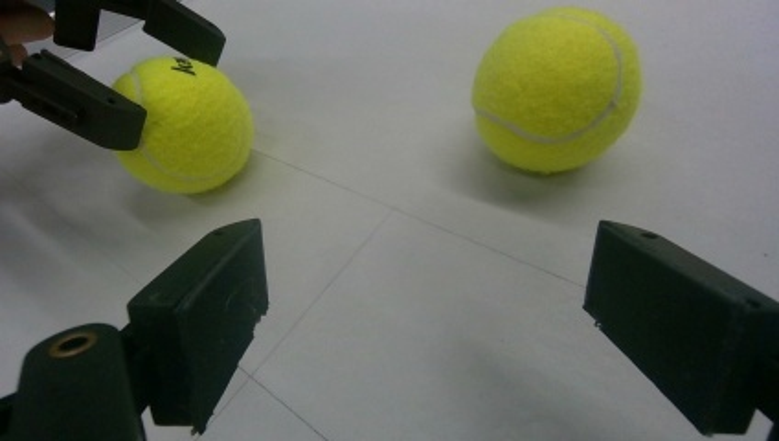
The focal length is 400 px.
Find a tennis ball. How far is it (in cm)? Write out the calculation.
Location: (555, 96)
Opposite edges: (473, 90), (640, 90)
Apparent size = 640 - 473 = 167 px
Physical size ≈ 6.3 cm
Depth = focal length * physical size / apparent size = 400 * 6.3 / 167 = 15.1 cm
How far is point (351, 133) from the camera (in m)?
0.23
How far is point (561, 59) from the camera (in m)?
0.14
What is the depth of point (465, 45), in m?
0.28
